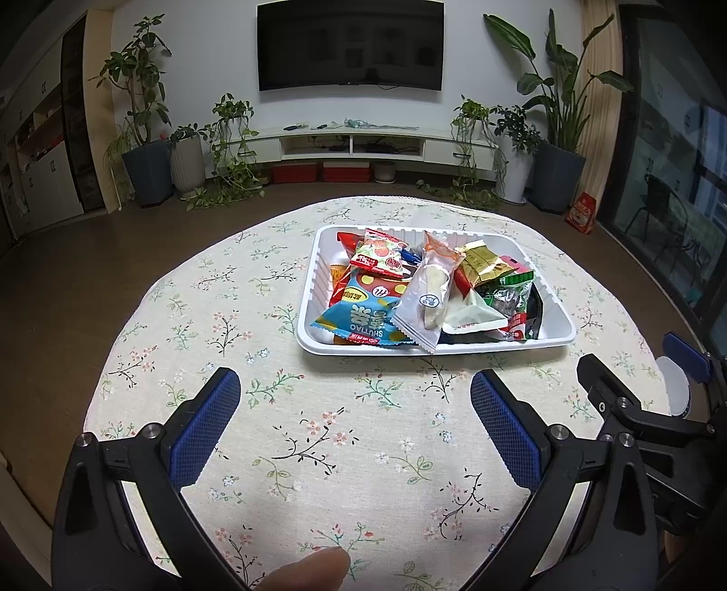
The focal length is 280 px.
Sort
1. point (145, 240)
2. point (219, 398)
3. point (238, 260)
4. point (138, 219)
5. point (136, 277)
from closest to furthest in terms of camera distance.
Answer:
point (219, 398) < point (238, 260) < point (136, 277) < point (145, 240) < point (138, 219)

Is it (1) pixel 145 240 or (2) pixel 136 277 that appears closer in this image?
(2) pixel 136 277

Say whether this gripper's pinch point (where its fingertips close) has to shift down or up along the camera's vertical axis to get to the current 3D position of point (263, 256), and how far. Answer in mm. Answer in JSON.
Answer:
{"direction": "up", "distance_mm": 81}

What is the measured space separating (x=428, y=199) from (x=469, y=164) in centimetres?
39.8

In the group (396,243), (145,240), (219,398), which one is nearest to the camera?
(219,398)

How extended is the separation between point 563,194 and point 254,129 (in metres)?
2.43

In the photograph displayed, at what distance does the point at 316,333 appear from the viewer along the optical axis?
231 mm

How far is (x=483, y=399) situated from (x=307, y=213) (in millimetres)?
418

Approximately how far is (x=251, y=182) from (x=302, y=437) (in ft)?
6.35

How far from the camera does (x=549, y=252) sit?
1.223 feet

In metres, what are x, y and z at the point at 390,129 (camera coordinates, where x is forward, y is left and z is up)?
(1.691, -0.242, 1.115)

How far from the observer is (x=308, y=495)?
0.476 feet

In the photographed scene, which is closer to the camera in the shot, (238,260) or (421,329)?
(421,329)

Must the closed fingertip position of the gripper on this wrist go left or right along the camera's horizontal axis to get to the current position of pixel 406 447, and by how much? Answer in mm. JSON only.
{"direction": "right", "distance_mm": 37}

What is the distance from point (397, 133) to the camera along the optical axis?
5.319ft

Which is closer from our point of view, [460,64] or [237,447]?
[237,447]

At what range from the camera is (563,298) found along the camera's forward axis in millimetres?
294

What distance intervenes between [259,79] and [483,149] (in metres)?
1.69

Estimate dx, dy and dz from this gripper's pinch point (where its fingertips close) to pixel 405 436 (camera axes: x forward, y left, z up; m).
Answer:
(0.048, -0.036, -0.068)

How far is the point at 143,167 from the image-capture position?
5.137 ft

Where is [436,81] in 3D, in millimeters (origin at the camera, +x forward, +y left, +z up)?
(1542, -588, 1518)

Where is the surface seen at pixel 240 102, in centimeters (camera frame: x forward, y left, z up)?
(150.7, 79.4, 131.3)

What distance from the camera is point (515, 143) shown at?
1.51 m

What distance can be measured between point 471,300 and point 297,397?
157 mm

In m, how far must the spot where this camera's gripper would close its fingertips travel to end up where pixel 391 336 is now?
0.08

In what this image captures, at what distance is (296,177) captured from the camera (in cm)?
191.8

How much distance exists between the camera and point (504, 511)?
0.415 ft
